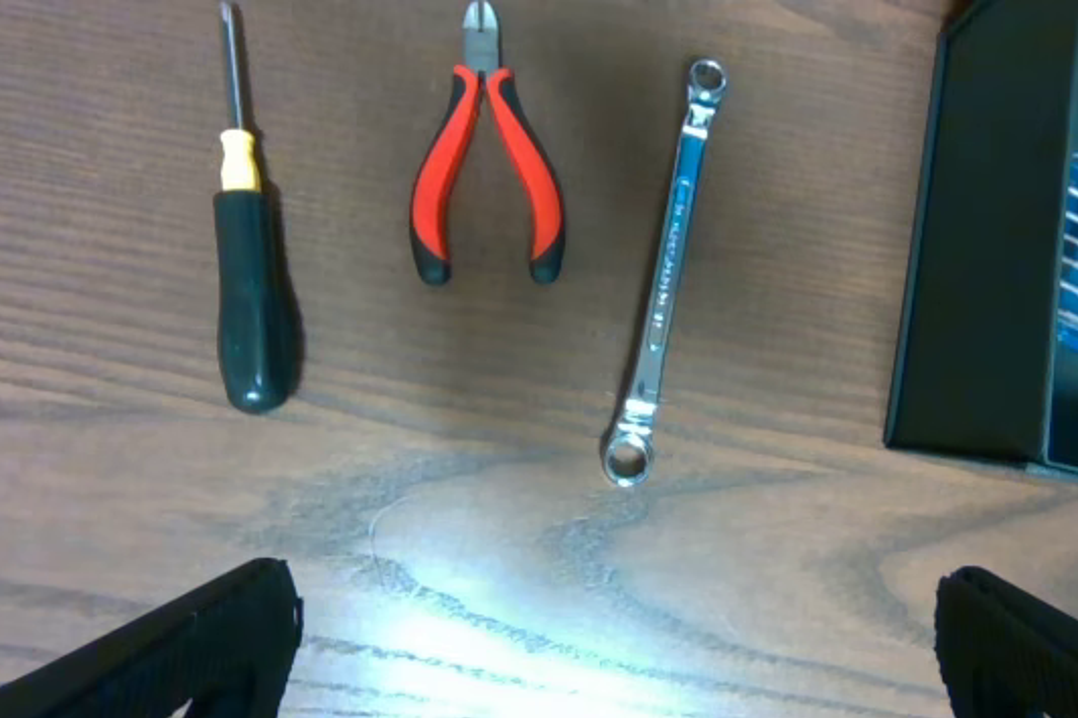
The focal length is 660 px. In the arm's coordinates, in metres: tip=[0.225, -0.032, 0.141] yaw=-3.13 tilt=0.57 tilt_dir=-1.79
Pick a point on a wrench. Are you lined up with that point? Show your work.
Wrench: at (627, 443)
Where the gripper would land: (558, 497)
Error right in the image: about 0.025 m
Error up in the image: about 0.020 m
Image right, in the arm's axes = (cos(yaw), sin(yaw)) = (cos(-3.13), sin(-3.13)) = (-1.000, -0.012)
Image up, in the arm's axes = (-sin(yaw), cos(yaw)) = (0.012, -1.000)
Move = error right * image right + error up * image up = 0.025 * (-1.000, -0.012) + 0.020 * (0.012, -1.000) = (-0.025, -0.020) m
New position = tip + move = (0.225, -0.032) + (-0.025, -0.020) = (0.200, -0.052) m
Distance to move = sqrt((-0.025)^2 + (-0.020)^2) = 0.032 m
Lined up (within 0.02 m)? 0.032 >= 0.02, so no
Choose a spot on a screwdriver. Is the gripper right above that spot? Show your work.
Screwdriver: at (258, 311)
Where the gripper would land: (558, 497)
Error right in the image: about -0.102 m
Error up in the image: about 0.063 m
Image right, in the arm's axes = (cos(yaw), sin(yaw)) = (cos(-3.13), sin(-3.13)) = (-1.000, -0.012)
Image up, in the arm's axes = (-sin(yaw), cos(yaw)) = (0.012, -1.000)
Move = error right * image right + error up * image up = -0.102 * (-1.000, -0.012) + 0.063 * (0.012, -1.000) = (0.103, -0.062) m
New position = tip + move = (0.225, -0.032) + (0.103, -0.062) = (0.328, -0.094) m
Distance to move = sqrt(0.103^2 + (-0.062)^2) = 0.120 m
Lined up (within 0.02 m)? 0.120 >= 0.02, so no
